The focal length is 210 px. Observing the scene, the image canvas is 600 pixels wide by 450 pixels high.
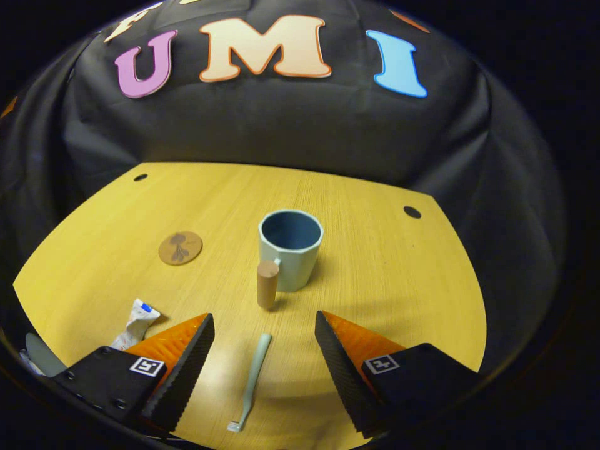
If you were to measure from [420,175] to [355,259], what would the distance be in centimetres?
47.8

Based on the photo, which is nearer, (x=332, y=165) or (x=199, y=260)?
(x=199, y=260)

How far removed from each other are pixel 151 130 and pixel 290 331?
0.723 metres

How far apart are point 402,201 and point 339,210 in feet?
0.750

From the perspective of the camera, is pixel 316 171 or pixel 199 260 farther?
pixel 316 171

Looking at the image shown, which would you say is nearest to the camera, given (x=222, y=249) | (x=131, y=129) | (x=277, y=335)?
(x=277, y=335)

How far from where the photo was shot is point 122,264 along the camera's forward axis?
249 millimetres

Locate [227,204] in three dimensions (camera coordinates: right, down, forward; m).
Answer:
(-0.160, -0.053, 0.426)

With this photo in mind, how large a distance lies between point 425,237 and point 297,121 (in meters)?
0.468

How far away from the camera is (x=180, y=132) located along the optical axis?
0.490 m

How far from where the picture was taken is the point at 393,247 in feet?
1.229

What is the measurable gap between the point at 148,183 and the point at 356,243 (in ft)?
1.977

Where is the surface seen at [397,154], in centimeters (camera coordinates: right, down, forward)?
(31.0, -24.4, 53.6)

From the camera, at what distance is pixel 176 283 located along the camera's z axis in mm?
251

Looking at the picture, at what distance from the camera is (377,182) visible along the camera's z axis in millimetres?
614

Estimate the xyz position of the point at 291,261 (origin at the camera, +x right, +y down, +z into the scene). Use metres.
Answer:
(-0.009, 0.046, 0.221)

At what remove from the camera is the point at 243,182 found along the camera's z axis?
0.511 meters

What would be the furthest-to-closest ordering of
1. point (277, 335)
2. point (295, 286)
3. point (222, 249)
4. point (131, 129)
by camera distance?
point (131, 129) → point (222, 249) → point (295, 286) → point (277, 335)

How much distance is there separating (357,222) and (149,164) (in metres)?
0.772

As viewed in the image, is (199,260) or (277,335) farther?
(199,260)

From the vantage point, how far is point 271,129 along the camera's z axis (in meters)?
0.504

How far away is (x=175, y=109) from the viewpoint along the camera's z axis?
1.399ft

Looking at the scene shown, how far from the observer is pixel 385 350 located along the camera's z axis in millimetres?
83
